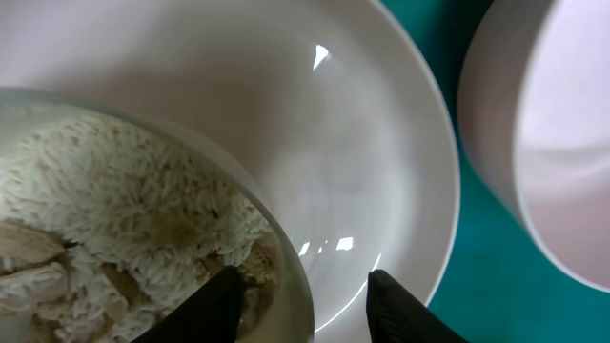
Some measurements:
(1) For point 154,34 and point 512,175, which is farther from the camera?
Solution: point 154,34
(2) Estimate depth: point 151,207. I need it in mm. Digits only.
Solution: 98
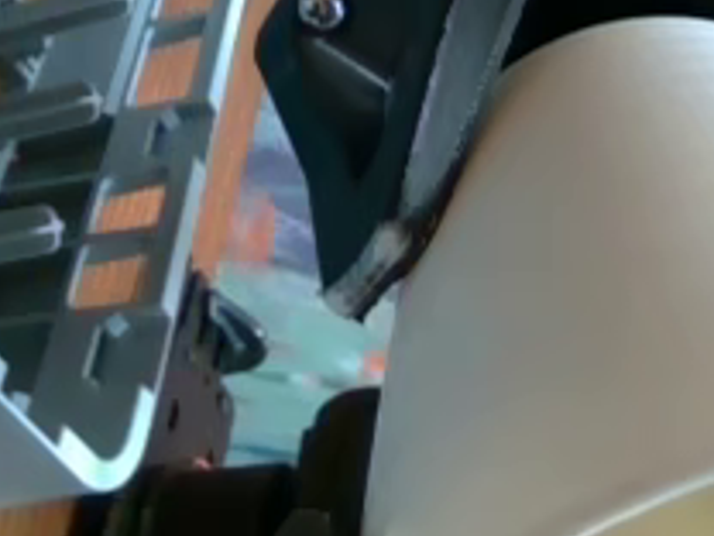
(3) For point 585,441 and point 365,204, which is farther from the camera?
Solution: point 365,204
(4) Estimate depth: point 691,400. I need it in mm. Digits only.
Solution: 71
